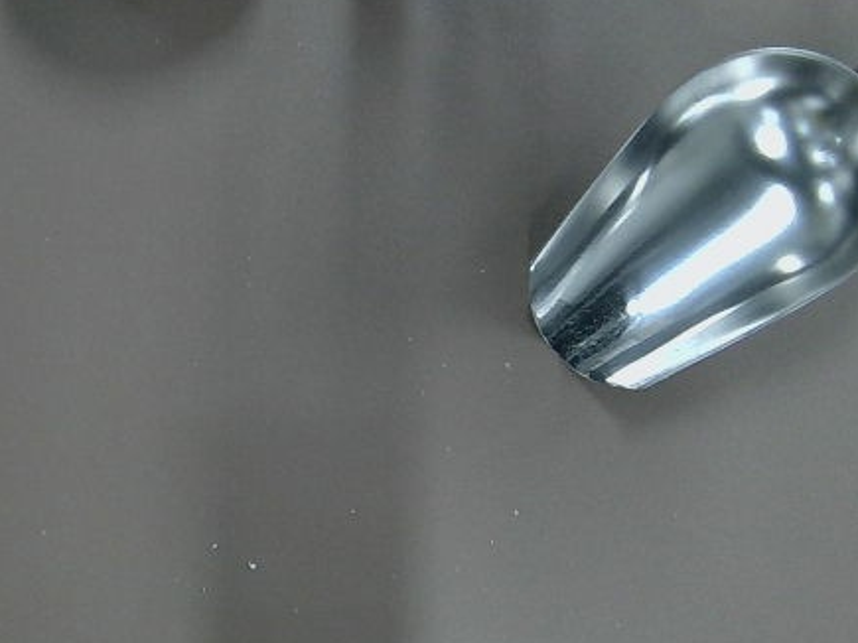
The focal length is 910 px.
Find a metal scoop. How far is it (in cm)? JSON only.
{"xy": [756, 190], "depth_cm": 36.1}
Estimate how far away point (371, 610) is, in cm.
39.6
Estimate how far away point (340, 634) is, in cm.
39.8
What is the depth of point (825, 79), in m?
0.348
